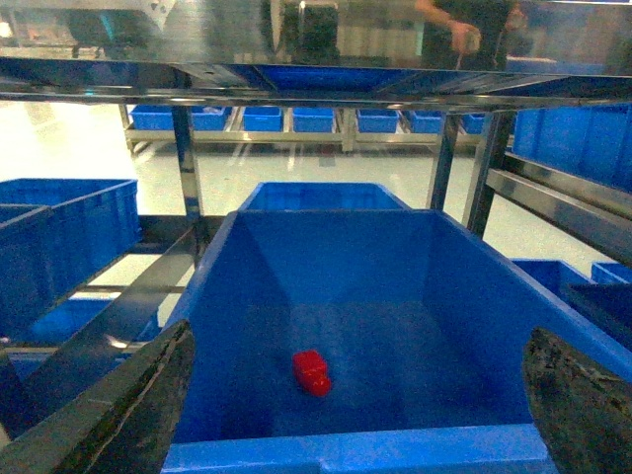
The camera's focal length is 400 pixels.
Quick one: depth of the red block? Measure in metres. 0.476
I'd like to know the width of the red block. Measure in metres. 0.045
